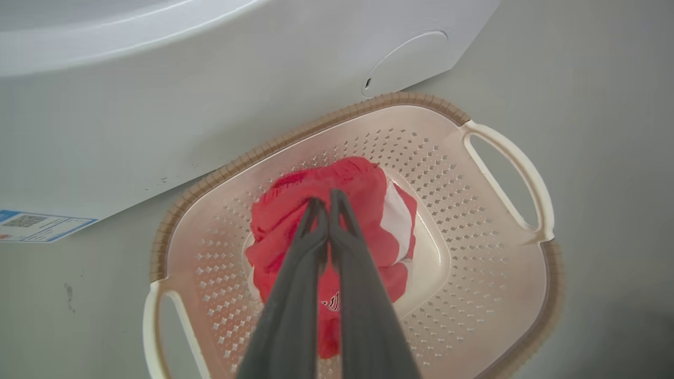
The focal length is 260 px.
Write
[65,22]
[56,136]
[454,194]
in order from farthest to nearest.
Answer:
[454,194]
[56,136]
[65,22]

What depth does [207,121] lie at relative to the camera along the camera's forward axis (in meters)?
0.24

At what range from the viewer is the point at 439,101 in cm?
23.6

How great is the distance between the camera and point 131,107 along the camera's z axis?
0.19 m

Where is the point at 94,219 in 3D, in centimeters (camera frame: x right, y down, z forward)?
(-31.6, 5.0, 32.9)

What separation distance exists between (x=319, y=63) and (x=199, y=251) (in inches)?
7.71

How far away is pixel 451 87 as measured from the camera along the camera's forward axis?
15.95 inches

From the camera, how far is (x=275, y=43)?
0.19m

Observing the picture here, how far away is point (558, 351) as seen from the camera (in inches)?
12.30

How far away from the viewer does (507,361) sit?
190 millimetres

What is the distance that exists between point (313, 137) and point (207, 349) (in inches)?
7.25

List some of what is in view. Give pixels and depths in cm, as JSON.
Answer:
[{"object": "cream-white oval plastic laundry basket", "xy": [474, 252], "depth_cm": 31.2}]

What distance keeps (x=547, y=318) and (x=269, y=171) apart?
265 millimetres

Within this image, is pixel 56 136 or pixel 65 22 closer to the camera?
pixel 65 22

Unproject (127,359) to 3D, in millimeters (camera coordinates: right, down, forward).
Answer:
(-272, 233, 322)

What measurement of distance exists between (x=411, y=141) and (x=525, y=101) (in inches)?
10.08

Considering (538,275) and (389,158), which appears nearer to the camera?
(538,275)

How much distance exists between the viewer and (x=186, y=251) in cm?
21.3
